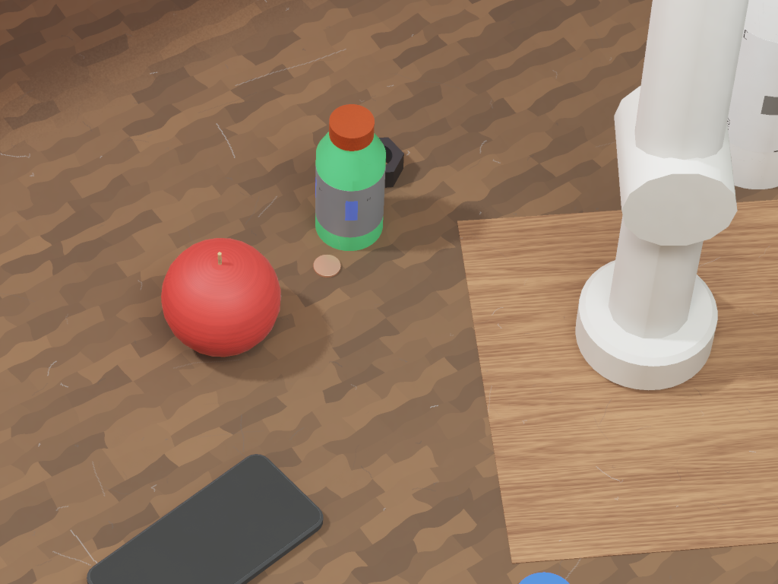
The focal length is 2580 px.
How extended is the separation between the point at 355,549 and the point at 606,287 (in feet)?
0.820

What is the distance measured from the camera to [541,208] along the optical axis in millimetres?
1804

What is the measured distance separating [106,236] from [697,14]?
506 mm

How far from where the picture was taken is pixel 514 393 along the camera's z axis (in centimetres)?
170.6

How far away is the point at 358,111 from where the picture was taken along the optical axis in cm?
171.0

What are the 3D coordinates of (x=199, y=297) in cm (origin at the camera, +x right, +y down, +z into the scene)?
(-12.2, 0.4, 166.6)

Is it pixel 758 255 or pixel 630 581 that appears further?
pixel 758 255

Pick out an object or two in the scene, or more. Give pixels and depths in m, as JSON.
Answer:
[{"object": "coin", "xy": [327, 265], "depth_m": 1.766}, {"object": "phone", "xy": [218, 531], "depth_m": 1.626}]

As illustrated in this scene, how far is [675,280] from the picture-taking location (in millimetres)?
1647

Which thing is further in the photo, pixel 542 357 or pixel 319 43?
pixel 319 43

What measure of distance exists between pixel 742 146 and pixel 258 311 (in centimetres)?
36.7

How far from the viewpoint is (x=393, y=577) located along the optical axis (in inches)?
63.73

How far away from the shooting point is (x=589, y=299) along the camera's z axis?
5.616 feet

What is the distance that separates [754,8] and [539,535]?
0.372m

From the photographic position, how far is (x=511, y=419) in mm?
1694

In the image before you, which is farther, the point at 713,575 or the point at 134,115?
the point at 134,115

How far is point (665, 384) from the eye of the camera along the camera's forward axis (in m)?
1.703

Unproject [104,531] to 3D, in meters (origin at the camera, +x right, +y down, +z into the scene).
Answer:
(-0.180, 0.152, 1.633)
